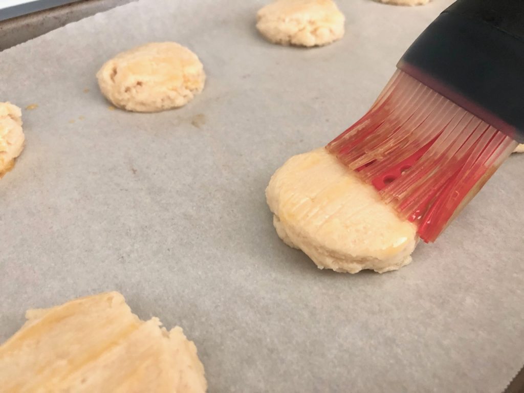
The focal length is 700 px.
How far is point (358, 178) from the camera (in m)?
0.208
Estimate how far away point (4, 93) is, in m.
0.266
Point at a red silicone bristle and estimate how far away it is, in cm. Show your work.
Position in the image: (422, 152)
Endpoints: (354, 124), (485, 180)
Apparent span = √((485 − 354)² + (180 − 124)²) = 142 px
True span ≈ 4.1 cm
Distance from the camera = focal length × true span / apparent span = 700 × 4.1 / 142 = 20.2 cm
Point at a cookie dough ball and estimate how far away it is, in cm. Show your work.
Position in the image: (336, 217)
Endpoints: (273, 175), (408, 263)
Apparent span = √((408 − 273)² + (263 − 175)²) = 161 px
True span ≈ 4.7 cm
Distance from the camera = focal length × true span / apparent span = 700 × 4.7 / 161 = 20.4 cm
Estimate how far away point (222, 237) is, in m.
0.216
